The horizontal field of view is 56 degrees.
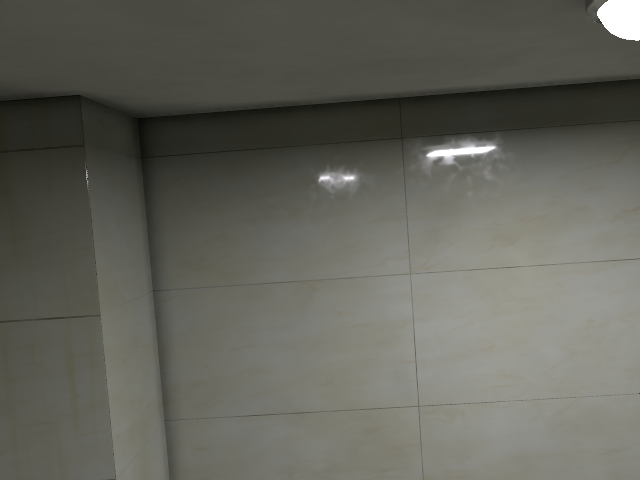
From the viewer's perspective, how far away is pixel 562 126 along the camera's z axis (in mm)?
1301

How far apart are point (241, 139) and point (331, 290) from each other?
391 mm

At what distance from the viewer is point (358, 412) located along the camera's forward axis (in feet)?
4.46

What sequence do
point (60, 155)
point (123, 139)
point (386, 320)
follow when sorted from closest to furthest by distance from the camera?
point (60, 155)
point (123, 139)
point (386, 320)

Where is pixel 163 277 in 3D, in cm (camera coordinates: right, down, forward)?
(-35.4, 8.5, 135.6)

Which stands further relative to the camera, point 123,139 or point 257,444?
point 257,444

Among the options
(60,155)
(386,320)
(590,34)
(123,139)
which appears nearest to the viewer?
(590,34)

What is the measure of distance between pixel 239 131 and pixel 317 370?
22.19 inches

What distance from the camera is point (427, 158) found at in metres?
1.32

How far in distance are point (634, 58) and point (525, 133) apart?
0.28 meters

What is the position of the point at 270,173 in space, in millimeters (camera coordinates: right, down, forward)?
(-110, -148, 1331)

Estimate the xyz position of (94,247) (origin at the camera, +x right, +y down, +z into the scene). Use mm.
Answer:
(-399, 13, 1059)

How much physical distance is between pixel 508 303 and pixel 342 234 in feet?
1.31

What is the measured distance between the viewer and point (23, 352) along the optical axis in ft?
3.53

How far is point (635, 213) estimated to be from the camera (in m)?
1.31

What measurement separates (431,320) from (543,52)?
0.62 m

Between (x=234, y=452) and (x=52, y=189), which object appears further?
(x=234, y=452)

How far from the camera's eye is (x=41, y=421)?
1082 millimetres

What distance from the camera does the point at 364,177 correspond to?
132.4 centimetres

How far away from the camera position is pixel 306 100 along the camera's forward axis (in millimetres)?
1263

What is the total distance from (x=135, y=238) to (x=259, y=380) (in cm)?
42.1

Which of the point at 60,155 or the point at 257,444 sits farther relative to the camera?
the point at 257,444

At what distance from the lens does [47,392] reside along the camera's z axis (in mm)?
1078
